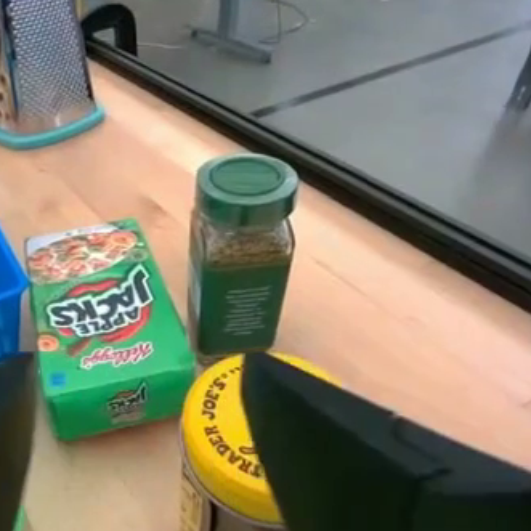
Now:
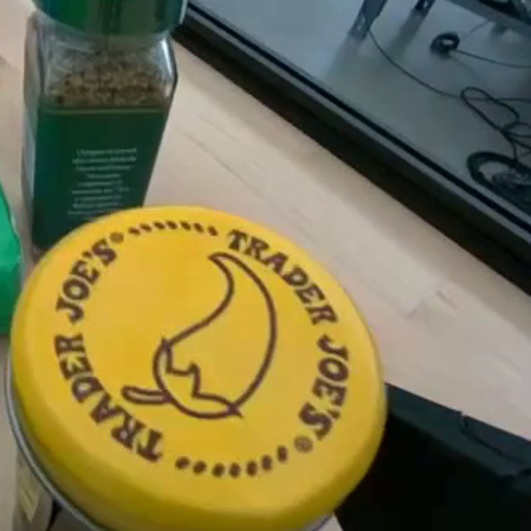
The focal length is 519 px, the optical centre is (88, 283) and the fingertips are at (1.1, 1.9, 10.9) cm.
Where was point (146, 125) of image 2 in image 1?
[275, 272]
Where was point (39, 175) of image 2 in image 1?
[203, 309]
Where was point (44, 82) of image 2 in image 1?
[206, 251]
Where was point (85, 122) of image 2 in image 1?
[233, 274]
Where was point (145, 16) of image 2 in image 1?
[271, 214]
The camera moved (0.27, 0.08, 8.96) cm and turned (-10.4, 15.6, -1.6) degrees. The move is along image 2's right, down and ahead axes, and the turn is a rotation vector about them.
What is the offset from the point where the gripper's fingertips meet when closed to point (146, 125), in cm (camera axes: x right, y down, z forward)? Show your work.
Same point in image 1: (275, 272)
Lens distortion: small
Without the rotation = (275, 272) rotated by (10.4, -15.6, 1.6) degrees = (129, 182)
Parallax in y = 182 - 125 = 57 px
Pixels from centre = 182 - 283 = -101 px
Depth = (focal length * move down - pixels from centre * move ahead) / parallax = (519 * 0.08 - (-101) * 8.96) / 57 = (41.52 - (-904.96)) / 57 = 946.48 / 57 = 16.6 cm
Right of the camera = (x - centre x) * depth / focal length = (146 - 88) * 16.6 / 519 = 1.9 cm
Down from the camera = (y - centre y) * depth / focal length = (125 - 283) * 16.6 / 519 = -5.1 cm
Offset = (right, down, depth) - fingertips = (1.9, -5.1, 16.6) - (1.1, 1.9, 10.9) = (0.8, -7.0, 5.7) cm
Is that point where the fingertips would close? no
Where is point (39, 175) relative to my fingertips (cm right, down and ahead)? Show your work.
Same point in image 1: (203, 309)
Lens distortion: small
Without the rotation = (203, 309) rotated by (10.4, -15.6, 1.6) degrees = (60, 215)
Parallax in y = 215 - 175 = 40 px
Pixels from centre = 215 - 283 = -68 px
Depth = (focal length * move down - pixels from centre * move ahead) / parallax = (519 * 0.08 - (-68) * 8.96) / 40 = (41.52 - (-609.28)) / 40 = 650.8 / 40 = 16.3 cm
Right of the camera = (x - centre x) * depth / focal length = (39 - 88) * 16.3 / 519 = -1.5 cm
Down from the camera = (y - centre y) * depth / focal length = (175 - 283) * 16.3 / 519 = -3.4 cm
Offset = (right, down, depth) - fingertips = (-1.5, -3.4, 16.3) - (1.1, 1.9, 10.9) = (-2.6, -5.3, 5.4) cm
Is that point where the fingertips would close? no
